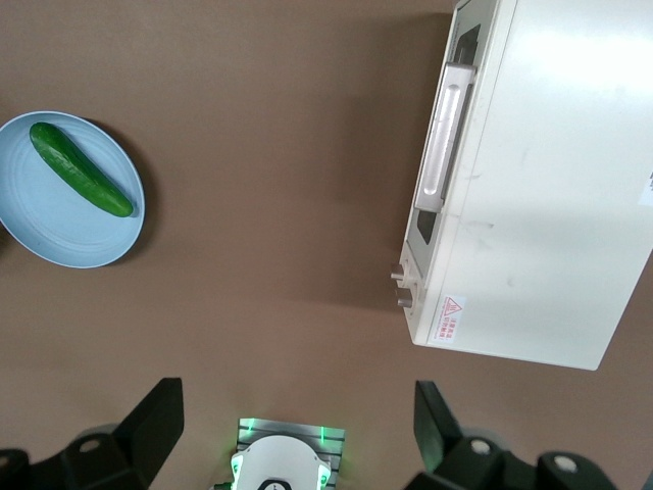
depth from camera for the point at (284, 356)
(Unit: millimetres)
669 millimetres

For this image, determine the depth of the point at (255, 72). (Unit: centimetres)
52 centimetres

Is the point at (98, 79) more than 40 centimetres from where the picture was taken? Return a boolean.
True

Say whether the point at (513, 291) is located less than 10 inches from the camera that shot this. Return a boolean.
False

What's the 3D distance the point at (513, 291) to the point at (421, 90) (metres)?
0.29 metres

